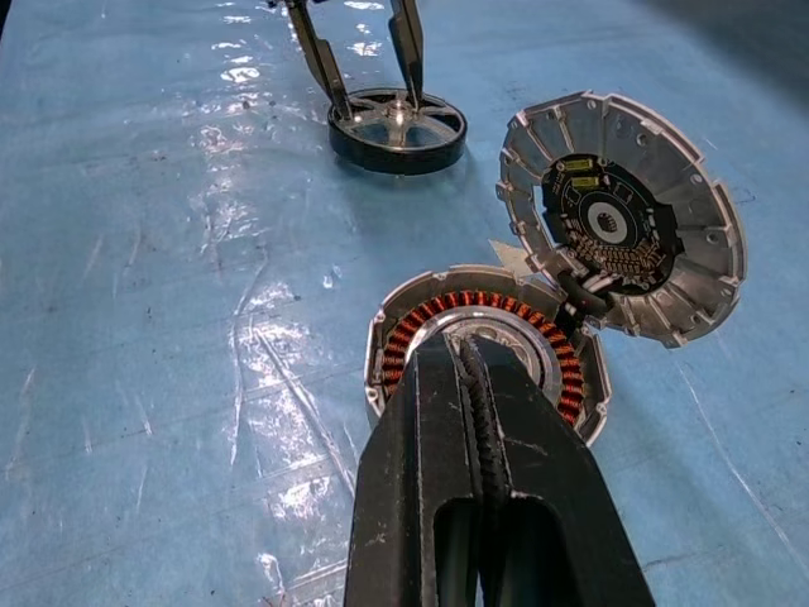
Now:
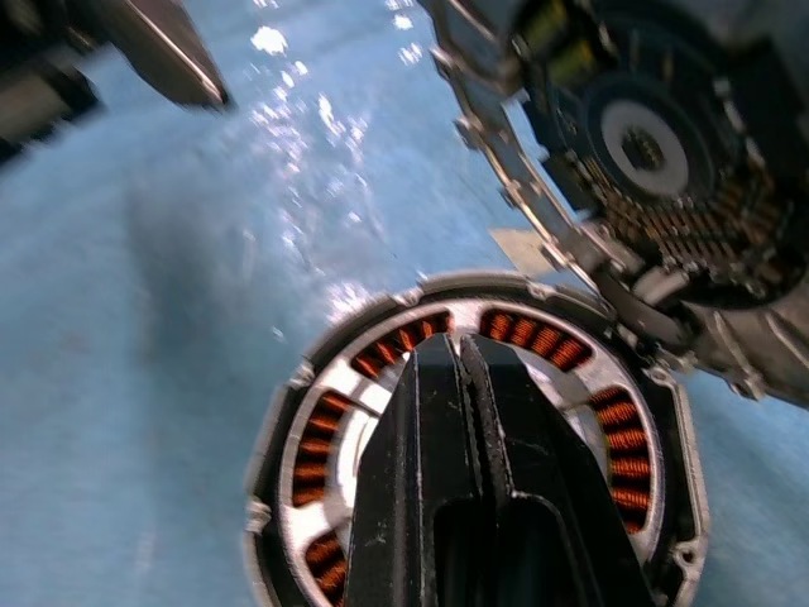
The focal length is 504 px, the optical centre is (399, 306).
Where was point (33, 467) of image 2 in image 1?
[97, 323]
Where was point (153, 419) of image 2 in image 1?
[210, 305]
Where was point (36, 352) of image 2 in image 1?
[78, 231]
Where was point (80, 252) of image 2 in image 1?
[109, 152]
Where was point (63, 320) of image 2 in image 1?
[104, 209]
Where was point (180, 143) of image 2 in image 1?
[204, 78]
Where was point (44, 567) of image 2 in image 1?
[126, 395]
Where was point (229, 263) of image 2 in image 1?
[266, 199]
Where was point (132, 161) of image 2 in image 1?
[153, 79]
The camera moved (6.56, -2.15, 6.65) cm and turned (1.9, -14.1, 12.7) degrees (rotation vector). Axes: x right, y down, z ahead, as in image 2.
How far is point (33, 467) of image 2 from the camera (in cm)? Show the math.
Match in image 1: (97, 323)
Lens distortion: small
Without the rotation = (97, 323) rotated by (-1.9, 14.1, -12.7) degrees = (256, 384)
Parallax in x = 256 - 33 = 223 px
Pixels from centre = 256 - 399 = -143 px
Depth = (focal length * move right - pixels from centre * move ahead) / parallax = (504 * 6.56 - (-143) * 6.65) / 223 = (3306.24 - (-950.95)) / 223 = 4257.19 / 223 = 19.1 cm
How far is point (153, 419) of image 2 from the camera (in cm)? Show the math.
Match in image 1: (210, 305)
Lens distortion: small
Without the rotation = (210, 305) rotated by (-1.9, 14.1, -12.7) degrees = (347, 347)
Parallax in x = 347 - 153 = 194 px
Pixels from centre = 347 - 399 = -52 px
Depth = (focal length * move right - pixels from centre * move ahead) / parallax = (504 * 6.56 - (-52) * 6.65) / 194 = (3306.24 - (-345.8)) / 194 = 3652.04 / 194 = 18.8 cm
